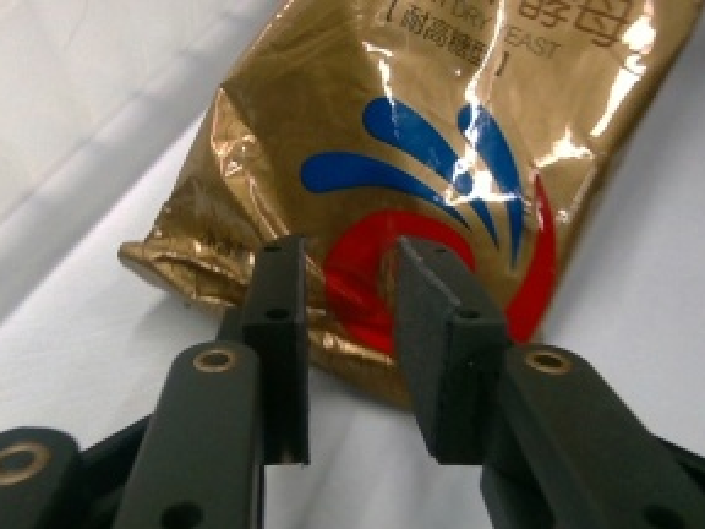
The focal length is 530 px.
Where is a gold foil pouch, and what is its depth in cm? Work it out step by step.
Pixel: (424, 118)
Endpoints: (250, 49), (585, 222)
Size in pixels = sqrt((585 - 250)**2 + (222 - 49)**2) = 377 px
True size ~ 7.7 cm
Distance = focal length * true size / size in pixels = 530 * 7.7 / 377 = 10.8 cm
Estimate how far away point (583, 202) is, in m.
0.107
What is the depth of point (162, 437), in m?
0.060
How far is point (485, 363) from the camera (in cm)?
7.9
